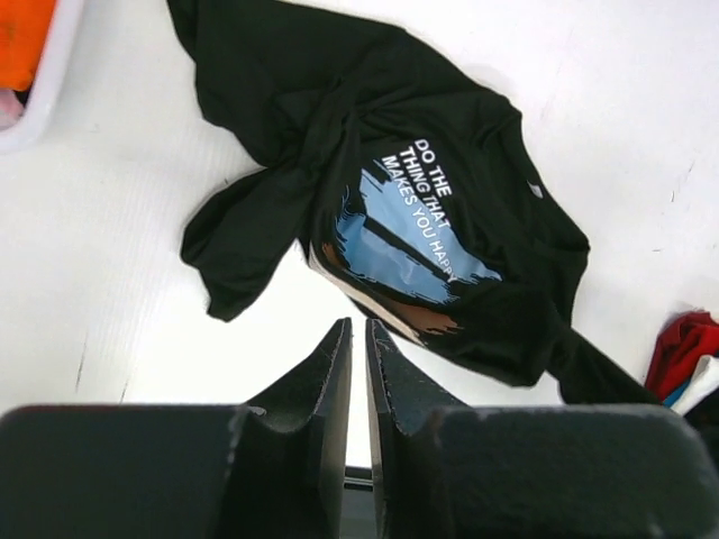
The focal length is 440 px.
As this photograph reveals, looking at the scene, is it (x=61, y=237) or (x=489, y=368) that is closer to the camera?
(x=61, y=237)

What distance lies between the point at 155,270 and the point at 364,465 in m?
0.32

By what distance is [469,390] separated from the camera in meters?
0.54

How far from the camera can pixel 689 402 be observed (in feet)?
1.81

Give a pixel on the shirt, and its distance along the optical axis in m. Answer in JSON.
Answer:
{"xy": [416, 213], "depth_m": 0.450}

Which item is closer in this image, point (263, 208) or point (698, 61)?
point (263, 208)

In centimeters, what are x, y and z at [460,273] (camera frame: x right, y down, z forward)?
(11.3, -0.8, 47.8)

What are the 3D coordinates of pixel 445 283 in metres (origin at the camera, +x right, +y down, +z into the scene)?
(0.096, 0.003, 0.476)

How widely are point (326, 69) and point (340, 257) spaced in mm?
172

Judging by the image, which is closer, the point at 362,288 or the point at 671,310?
the point at 362,288

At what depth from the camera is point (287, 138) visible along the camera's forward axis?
0.40 meters

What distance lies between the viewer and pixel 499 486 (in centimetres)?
2.8

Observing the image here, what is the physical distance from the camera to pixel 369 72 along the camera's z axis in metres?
0.40

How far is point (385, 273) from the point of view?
0.46 metres

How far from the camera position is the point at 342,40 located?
0.39 meters

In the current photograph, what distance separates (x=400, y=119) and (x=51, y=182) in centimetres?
31.2

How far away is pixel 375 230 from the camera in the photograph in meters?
0.44

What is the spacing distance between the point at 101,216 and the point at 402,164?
0.909 feet
